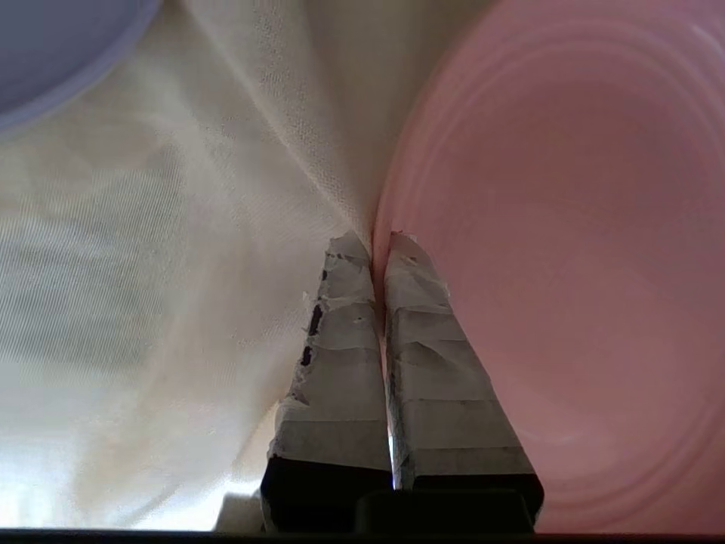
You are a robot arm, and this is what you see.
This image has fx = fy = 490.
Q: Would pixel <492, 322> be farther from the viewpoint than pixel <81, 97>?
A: Yes
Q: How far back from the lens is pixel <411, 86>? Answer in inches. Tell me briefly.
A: The distance between the lens and pixel <411, 86> is 7.7 inches.
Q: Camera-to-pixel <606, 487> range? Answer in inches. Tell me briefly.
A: Pixel <606, 487> lies at roughly 7.6 inches from the camera.
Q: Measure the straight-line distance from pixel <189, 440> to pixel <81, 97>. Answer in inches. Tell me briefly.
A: The direct distance between pixel <189, 440> and pixel <81, 97> works out to 5.4 inches.
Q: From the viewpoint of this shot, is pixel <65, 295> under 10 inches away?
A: Yes
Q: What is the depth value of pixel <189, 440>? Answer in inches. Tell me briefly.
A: The distance from the camera to pixel <189, 440> is 7.9 inches.
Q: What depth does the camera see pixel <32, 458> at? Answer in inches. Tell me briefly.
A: Pixel <32, 458> is at a depth of 6.9 inches.
